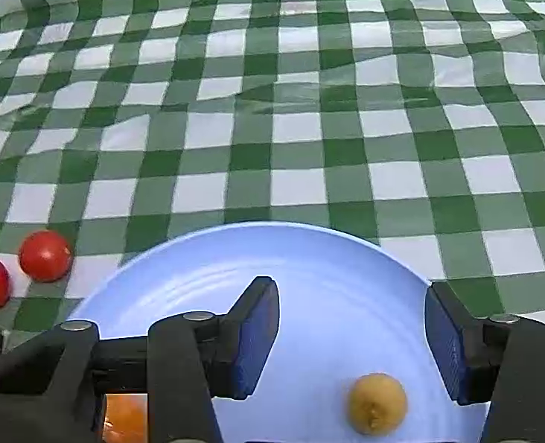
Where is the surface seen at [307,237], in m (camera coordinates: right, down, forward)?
(0.018, 0.009, 0.291)

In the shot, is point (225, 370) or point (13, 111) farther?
point (13, 111)

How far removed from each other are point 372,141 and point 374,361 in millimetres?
166

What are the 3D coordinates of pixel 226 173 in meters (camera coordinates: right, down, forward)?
(-0.030, -0.031, 0.361)

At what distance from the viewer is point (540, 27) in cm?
43.2

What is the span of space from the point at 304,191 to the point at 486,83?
18.2 cm

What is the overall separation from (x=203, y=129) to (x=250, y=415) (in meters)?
0.21

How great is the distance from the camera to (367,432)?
0.23 metres

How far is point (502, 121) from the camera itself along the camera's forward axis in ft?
1.21

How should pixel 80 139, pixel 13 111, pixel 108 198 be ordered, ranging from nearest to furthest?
pixel 108 198 → pixel 80 139 → pixel 13 111

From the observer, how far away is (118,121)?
0.41 metres

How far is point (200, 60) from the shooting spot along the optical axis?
455 millimetres

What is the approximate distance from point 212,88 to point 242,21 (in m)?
0.10

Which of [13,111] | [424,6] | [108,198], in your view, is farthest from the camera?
[424,6]

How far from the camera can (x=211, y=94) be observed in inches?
16.82

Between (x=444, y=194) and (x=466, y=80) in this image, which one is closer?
(x=444, y=194)

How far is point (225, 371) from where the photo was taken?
9.5 cm

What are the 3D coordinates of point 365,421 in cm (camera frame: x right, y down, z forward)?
(3.7, 8.6, 22.5)

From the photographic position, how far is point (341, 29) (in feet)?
1.51

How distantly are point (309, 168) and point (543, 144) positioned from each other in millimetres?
165

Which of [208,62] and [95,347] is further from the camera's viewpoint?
[208,62]

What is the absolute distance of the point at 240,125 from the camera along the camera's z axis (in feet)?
1.29

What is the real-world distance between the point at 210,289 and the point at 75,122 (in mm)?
202
